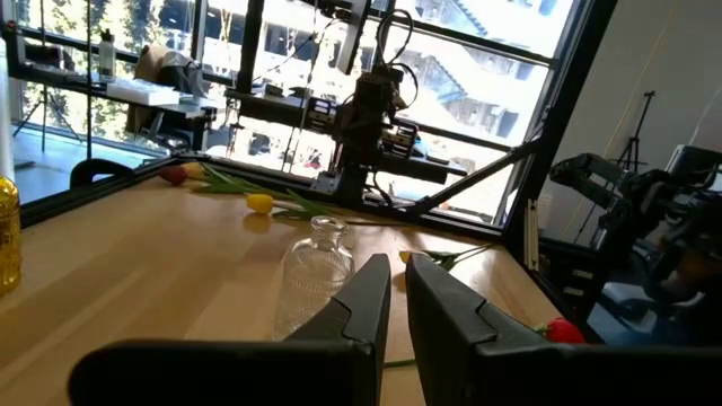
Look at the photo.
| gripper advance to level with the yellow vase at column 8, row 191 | 194 millimeters |
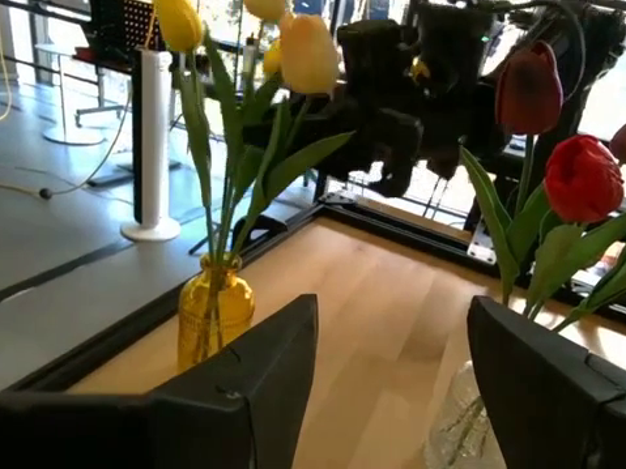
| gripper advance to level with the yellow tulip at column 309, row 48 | 191 millimeters |
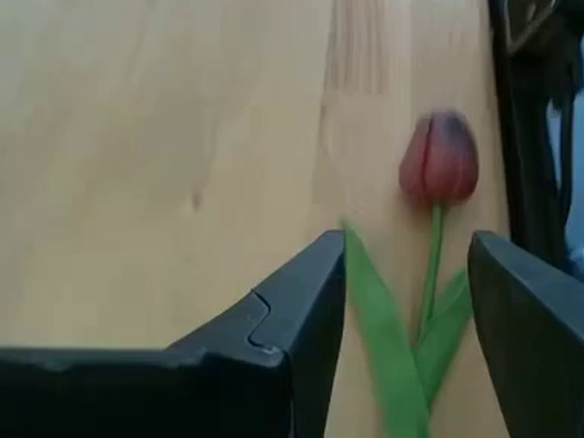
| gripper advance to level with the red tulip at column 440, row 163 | 115 millimeters |
